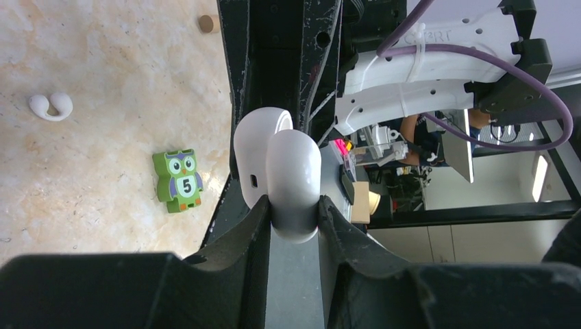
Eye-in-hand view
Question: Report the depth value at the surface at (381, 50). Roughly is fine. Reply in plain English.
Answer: It's about 289 mm away.

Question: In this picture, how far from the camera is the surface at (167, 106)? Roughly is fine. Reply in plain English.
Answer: It's about 360 mm away.

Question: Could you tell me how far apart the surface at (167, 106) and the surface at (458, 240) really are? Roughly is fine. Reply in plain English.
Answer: Roughly 4768 mm in a straight line.

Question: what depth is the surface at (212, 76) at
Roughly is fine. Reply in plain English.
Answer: Looks like 446 mm.

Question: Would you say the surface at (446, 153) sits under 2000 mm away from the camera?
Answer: yes

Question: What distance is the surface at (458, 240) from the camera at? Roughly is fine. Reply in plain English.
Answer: The surface at (458, 240) sits about 4242 mm away.

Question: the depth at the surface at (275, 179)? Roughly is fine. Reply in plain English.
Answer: I'd say 124 mm.

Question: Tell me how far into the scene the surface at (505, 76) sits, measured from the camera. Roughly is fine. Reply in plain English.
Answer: 326 mm.

